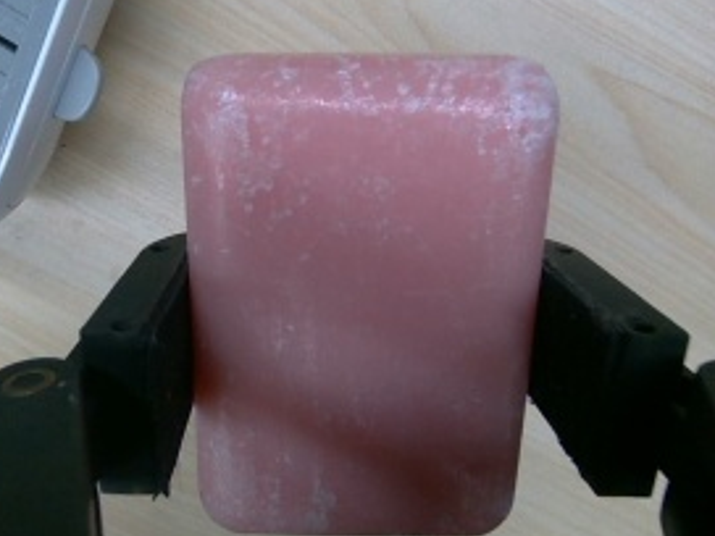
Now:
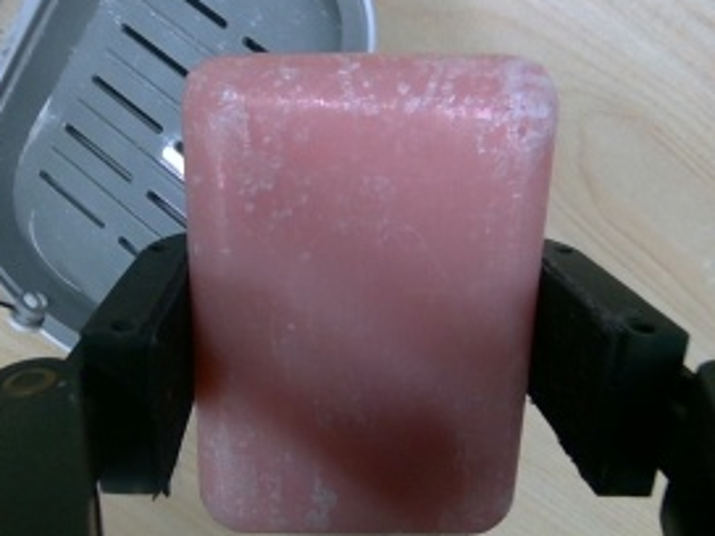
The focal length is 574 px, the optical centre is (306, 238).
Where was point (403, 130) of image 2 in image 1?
moved
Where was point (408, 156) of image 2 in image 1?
moved
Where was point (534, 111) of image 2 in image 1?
moved
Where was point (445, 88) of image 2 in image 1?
moved
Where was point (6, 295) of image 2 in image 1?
out of view
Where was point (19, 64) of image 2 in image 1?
out of view
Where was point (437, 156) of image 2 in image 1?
moved
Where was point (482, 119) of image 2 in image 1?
moved
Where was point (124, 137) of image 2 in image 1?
out of view
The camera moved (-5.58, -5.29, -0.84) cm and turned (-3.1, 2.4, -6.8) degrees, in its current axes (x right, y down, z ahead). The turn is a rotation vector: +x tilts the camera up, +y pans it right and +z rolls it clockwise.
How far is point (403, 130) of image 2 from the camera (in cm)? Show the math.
Match in image 1: it moved, so can't triangulate
Estimated depth ≈ 7.3 cm
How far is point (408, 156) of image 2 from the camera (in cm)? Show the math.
Match in image 1: it moved, so can't triangulate
Estimated depth ≈ 7.4 cm
